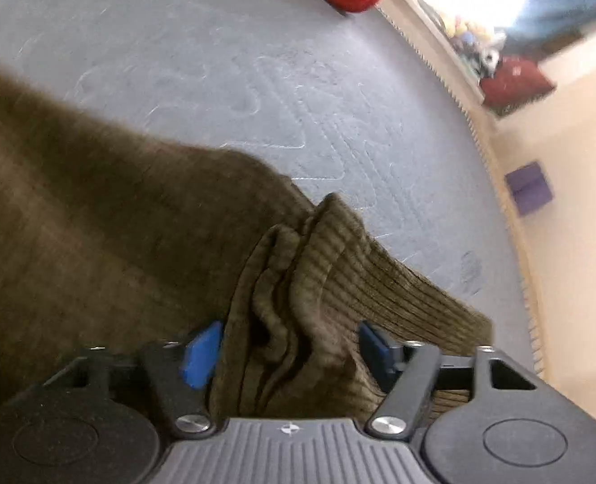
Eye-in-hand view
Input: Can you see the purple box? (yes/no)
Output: Yes
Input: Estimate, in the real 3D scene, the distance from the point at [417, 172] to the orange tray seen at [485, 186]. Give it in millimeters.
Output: Can't see any orange tray
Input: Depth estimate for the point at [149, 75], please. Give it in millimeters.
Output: 244
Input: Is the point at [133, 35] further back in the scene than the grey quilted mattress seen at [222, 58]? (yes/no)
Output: No
